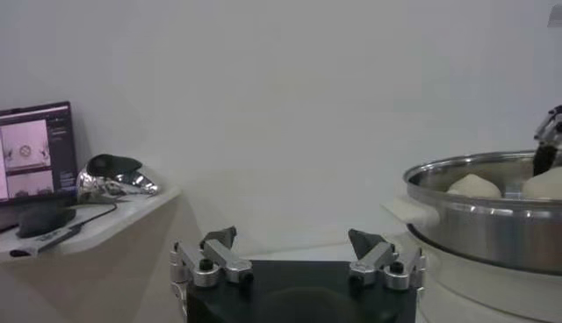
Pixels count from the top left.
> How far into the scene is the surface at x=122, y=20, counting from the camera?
roughly 71.2 centimetres
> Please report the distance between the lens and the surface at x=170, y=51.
roughly 71.1 centimetres
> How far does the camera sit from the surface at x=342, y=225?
roughly 73.8 centimetres
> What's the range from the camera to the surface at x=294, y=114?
roughly 70.8 centimetres
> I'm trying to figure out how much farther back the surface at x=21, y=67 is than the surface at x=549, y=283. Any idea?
roughly 47.2 centimetres
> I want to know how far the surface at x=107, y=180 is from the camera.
roughly 67.6 centimetres
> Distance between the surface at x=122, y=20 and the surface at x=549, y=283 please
roughly 91.6 centimetres
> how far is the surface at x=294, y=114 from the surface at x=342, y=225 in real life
roughly 30.4 centimetres
